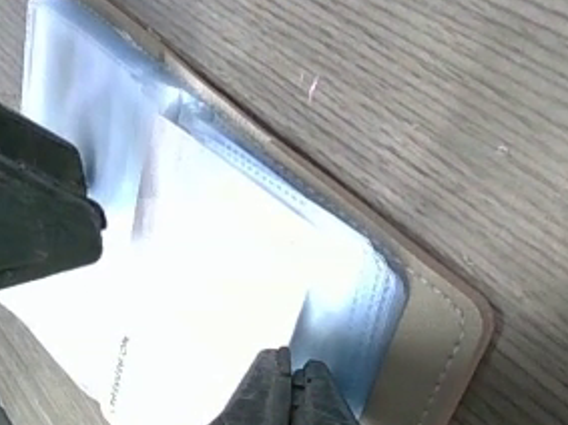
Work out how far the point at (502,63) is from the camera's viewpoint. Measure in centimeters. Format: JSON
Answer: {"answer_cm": 11.5}
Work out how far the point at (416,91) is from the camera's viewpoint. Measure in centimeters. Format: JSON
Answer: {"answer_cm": 12.8}
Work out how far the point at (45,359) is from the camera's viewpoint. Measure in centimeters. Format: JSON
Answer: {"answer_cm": 27.1}
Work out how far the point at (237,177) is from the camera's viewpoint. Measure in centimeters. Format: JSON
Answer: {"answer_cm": 15.8}
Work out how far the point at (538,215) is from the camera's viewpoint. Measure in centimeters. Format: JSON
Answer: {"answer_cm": 11.2}
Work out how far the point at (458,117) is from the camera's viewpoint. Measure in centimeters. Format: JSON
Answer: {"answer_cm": 12.2}
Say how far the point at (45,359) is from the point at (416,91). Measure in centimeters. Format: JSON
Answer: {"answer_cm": 19.1}
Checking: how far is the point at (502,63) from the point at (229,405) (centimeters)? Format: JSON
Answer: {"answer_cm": 6.3}
